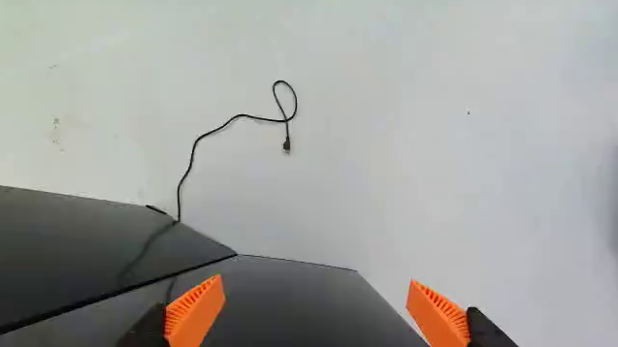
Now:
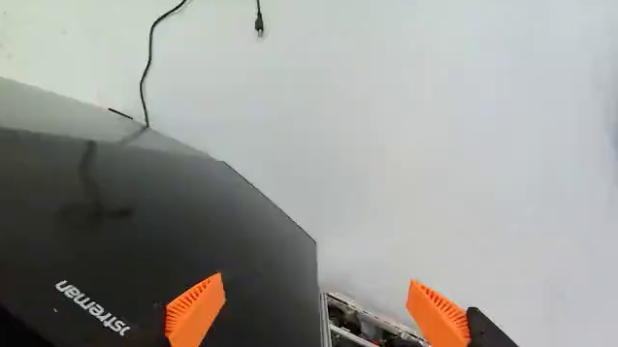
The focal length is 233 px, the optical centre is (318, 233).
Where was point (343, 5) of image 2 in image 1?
[357, 132]
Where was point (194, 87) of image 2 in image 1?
[225, 191]
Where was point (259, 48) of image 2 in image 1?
[286, 162]
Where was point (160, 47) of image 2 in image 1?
[200, 159]
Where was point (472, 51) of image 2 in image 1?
[469, 168]
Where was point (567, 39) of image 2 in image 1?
[554, 156]
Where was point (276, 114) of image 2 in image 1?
[296, 216]
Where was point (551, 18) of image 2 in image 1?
[538, 140]
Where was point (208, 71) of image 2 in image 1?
[239, 179]
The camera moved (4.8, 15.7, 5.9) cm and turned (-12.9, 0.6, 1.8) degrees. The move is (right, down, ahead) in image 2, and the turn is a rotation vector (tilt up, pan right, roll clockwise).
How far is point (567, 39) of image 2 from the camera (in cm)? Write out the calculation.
Same point in image 1: (554, 156)
Lens distortion: too large to triangulate
Estimated depth ≈ 78.8 cm
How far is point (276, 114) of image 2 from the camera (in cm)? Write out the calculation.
Same point in image 1: (296, 216)
Lens distortion: small
Without the rotation = (296, 216) rotated by (12.9, -0.6, -1.8) degrees = (291, 162)
Shift in y = 162 − 114 = 48 px
Pixels from centre = 162 − 233 = -71 px
Depth = (focal length × move down − pixels from centre × move ahead) / shift = (233 × 15.7 − (-71) × 5.9) / 48 = (3658.1 − (-418.9)) / 48 = 4077 / 48 = 84.9 cm
